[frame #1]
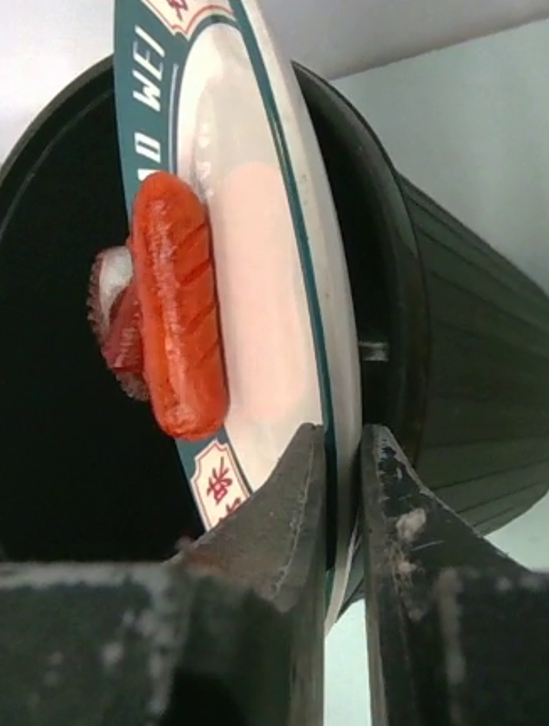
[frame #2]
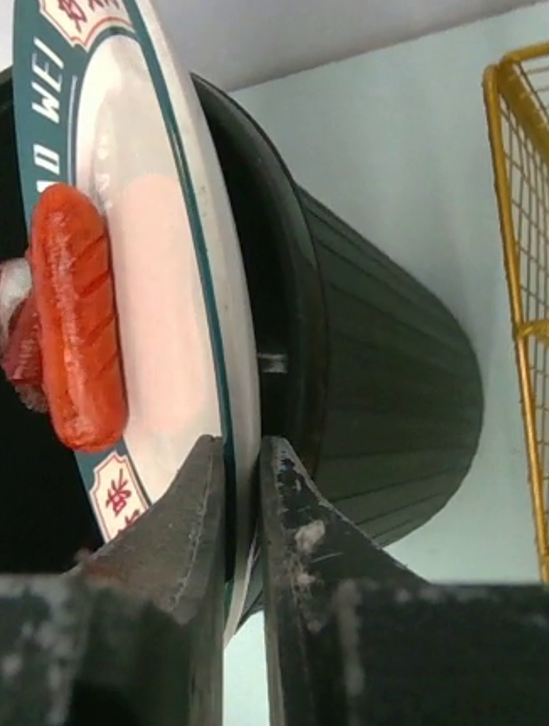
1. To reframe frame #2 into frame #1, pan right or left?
left
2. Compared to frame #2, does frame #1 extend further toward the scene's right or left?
left
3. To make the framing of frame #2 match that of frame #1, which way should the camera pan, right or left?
left
